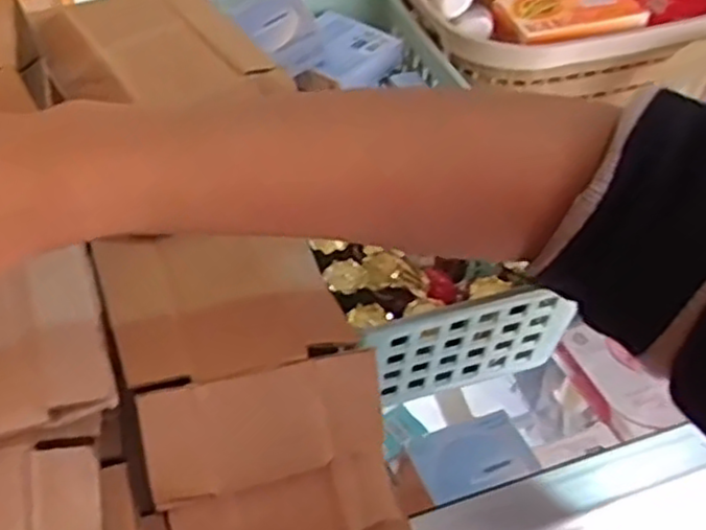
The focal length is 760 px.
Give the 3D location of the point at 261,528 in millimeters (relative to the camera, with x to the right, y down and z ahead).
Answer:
(-39, 113, 320)

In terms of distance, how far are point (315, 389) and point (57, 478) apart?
108 millimetres

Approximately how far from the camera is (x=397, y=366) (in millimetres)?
381

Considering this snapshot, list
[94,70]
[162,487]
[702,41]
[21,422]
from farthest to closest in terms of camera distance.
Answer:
[702,41] → [94,70] → [162,487] → [21,422]

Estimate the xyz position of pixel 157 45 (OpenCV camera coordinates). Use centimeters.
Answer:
(-9.6, -10.7, 36.2)

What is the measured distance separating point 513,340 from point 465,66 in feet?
0.60

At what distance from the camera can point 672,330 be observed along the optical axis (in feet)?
0.90

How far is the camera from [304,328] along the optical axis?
329mm

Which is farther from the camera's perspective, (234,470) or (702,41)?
(702,41)

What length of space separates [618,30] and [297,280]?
26.4 centimetres

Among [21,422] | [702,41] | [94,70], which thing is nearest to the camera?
[21,422]

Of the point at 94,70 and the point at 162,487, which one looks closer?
the point at 162,487

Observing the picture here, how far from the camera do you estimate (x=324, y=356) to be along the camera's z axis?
0.32 metres

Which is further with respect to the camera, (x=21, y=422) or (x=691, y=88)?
(x=691, y=88)

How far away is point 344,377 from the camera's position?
0.32 meters

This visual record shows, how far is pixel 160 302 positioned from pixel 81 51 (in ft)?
0.45

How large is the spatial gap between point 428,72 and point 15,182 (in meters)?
0.33

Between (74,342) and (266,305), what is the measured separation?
3.42 inches

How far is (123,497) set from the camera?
29.6 centimetres

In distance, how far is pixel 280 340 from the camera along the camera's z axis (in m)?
0.32

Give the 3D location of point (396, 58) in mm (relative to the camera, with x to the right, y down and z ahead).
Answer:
(26, -134, 506)

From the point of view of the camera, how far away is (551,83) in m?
0.49

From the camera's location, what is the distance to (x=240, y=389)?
30.3 cm
